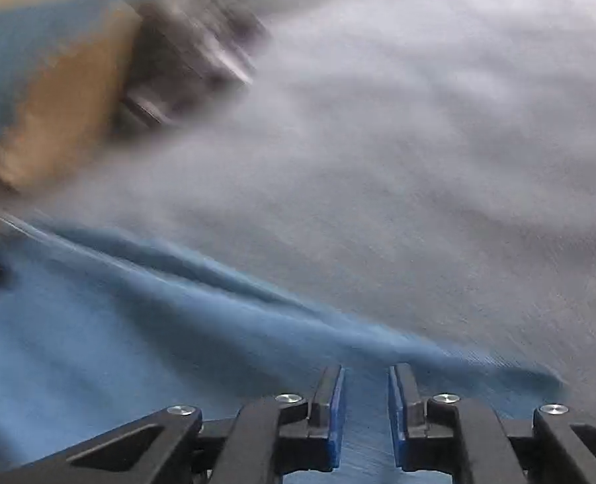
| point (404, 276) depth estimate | 0.238m |
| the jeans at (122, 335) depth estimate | 0.270m |
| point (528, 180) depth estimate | 0.256m |
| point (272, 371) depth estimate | 0.217m |
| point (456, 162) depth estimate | 0.291m |
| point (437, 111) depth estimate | 0.343m |
